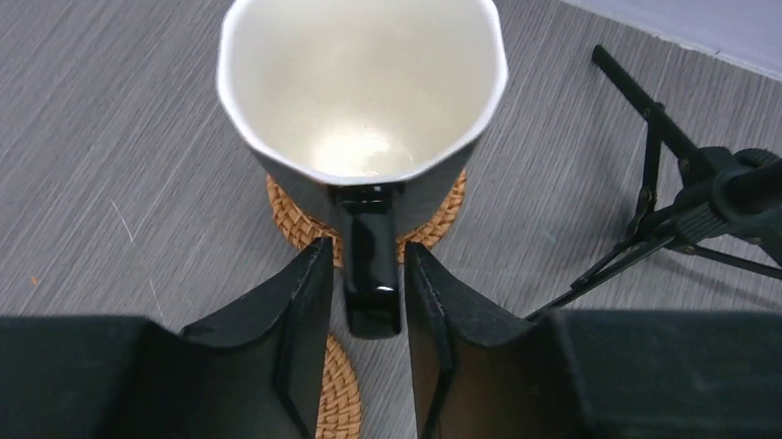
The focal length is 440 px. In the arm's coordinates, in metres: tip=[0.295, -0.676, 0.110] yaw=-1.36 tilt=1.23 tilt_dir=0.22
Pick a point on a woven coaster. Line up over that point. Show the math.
Woven coaster: at (300, 228)
Spot straight below the gripper: (366, 250)
Gap right in the picture ≈ -0.038 m
Gap up in the picture ≈ 0.029 m
Picture right, in the arm's axes = (cos(yaw), sin(yaw)) = (cos(-1.36), sin(-1.36)) = (0.209, -0.978)
Picture up, in the arm's axes = (-sin(yaw), cos(yaw)) = (0.978, 0.209)
Move = gap right × picture right + gap up × picture up = -0.038 × (0.209, -0.978) + 0.029 × (0.978, 0.209) = (0.020, 0.043) m
Target = tip + move = (0.295, -0.676) + (0.020, 0.043) = (0.315, -0.633) m
Distance to move = √(0.020² + 0.043²) = 0.047 m
Lined up before moving (within 0.02 m)? 0.047 ≥ 0.02, so no
